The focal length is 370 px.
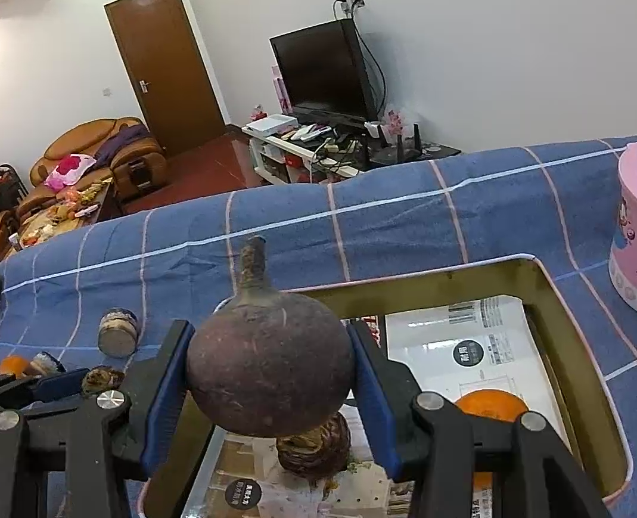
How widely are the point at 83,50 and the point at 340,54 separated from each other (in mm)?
3424

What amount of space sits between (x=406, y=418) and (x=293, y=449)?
0.107 m

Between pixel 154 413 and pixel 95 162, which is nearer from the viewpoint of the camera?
pixel 154 413

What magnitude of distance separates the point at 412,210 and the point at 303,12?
192.2cm

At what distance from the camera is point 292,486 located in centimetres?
16.2

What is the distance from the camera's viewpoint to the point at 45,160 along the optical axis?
294.1cm

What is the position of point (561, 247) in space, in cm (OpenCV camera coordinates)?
(19.3, -0.6, 24.2)

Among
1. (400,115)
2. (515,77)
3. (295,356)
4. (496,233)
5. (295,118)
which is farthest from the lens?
(295,118)

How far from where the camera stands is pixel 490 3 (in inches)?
31.73

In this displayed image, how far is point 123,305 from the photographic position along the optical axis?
0.306m

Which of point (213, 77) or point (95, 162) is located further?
point (213, 77)

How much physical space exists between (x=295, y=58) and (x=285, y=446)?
1.891 meters

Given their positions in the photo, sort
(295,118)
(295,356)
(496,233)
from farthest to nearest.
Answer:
(295,118)
(496,233)
(295,356)

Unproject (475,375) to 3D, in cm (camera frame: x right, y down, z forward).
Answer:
(9.3, 6.8, 19.3)

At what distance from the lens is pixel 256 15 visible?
2159 mm

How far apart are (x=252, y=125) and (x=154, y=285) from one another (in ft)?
6.674

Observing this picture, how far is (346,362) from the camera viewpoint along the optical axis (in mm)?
99

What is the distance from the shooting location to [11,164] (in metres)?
2.984

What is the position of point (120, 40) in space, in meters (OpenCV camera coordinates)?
(-2.153, -2.452, 3.128)

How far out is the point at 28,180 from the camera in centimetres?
316.5

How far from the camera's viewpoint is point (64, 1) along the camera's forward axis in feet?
8.440

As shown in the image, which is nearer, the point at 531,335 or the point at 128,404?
the point at 128,404

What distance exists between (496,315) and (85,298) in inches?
14.40
